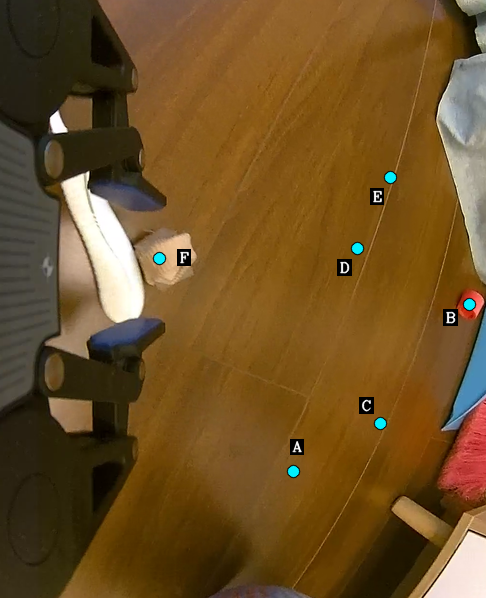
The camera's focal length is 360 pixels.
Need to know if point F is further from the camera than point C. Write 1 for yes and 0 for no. 0
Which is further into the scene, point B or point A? point B
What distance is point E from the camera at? around 32.5 centimeters
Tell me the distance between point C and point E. around 26.2 centimeters
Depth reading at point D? around 30.8 centimeters
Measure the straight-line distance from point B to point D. around 23.1 centimeters
